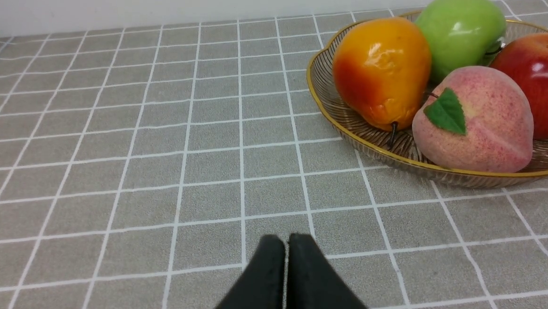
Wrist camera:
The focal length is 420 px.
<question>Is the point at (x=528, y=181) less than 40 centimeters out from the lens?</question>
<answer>Yes</answer>
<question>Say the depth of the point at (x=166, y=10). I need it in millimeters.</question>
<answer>533 millimeters from the camera.</answer>
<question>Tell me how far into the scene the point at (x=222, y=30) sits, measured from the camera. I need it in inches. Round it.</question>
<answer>That's 21 inches.</answer>
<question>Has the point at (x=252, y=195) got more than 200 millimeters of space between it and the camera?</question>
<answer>Yes</answer>
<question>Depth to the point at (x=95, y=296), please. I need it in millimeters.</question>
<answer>The camera is 258 millimeters from the point at (x=95, y=296).</answer>
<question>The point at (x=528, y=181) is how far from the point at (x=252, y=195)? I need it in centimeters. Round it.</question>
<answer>19 centimeters or so.</answer>
